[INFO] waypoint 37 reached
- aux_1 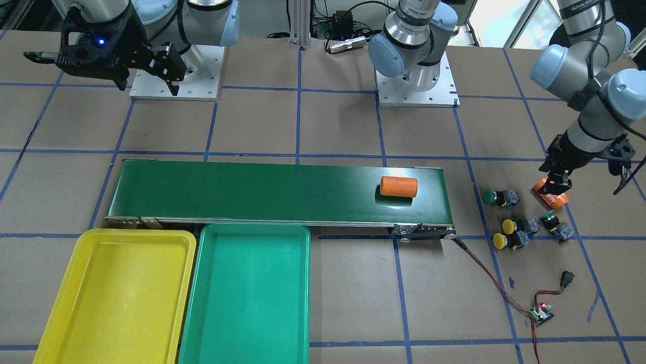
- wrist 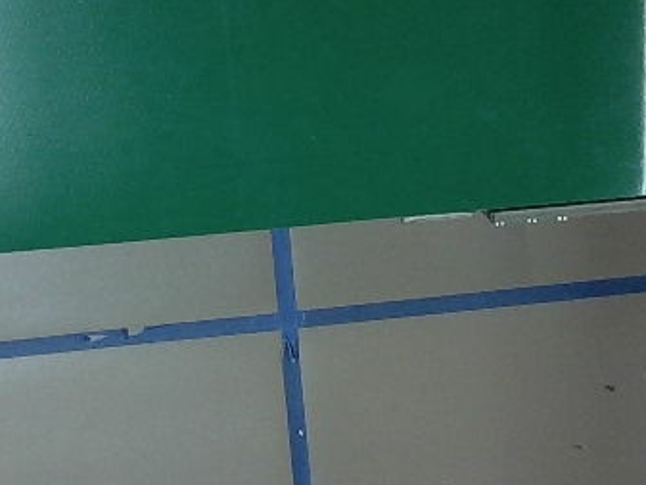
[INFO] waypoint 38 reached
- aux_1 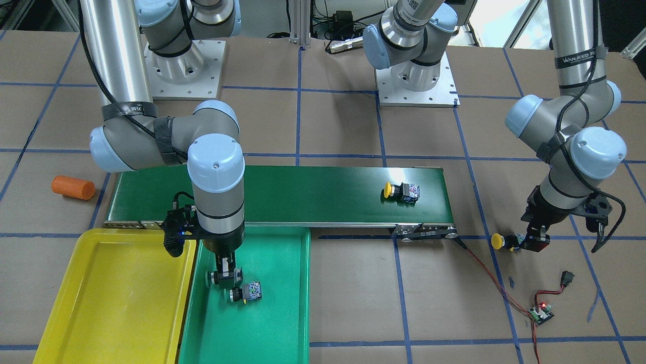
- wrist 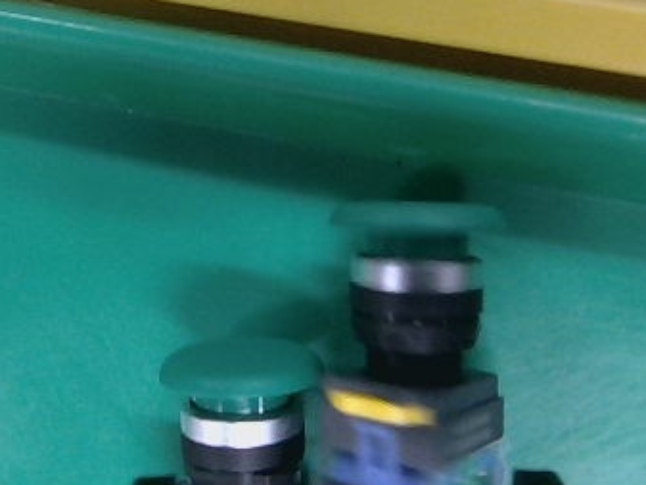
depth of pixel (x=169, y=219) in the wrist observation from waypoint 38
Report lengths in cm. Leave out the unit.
23.2
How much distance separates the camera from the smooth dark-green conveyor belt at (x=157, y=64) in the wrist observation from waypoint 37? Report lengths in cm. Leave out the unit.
37.4
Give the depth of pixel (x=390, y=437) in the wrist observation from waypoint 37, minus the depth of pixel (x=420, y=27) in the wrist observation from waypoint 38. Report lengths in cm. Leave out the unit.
32.6
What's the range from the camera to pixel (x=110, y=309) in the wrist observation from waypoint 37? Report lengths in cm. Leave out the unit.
48.1
